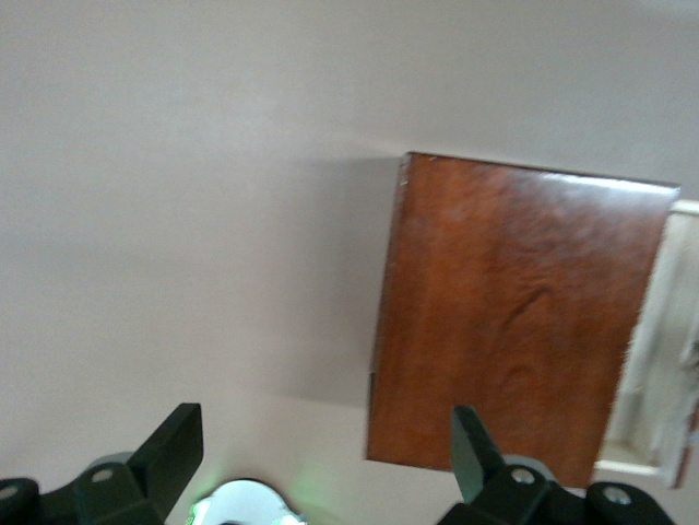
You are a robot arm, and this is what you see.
Query: What's the camera's distance to point 63,59? Answer in a sentence.
Result: Its depth is about 24.2 inches.
Query: What's the camera's distance to point 583,219? Answer in a sentence.
Result: Its depth is about 16.1 inches.
Query: What's the camera's distance to point 572,248? Answer in a sentence.
Result: Its depth is about 16.3 inches.
Query: What's the camera's distance to point 177,167? Answer in a sentence.
Result: Its depth is about 25.1 inches.
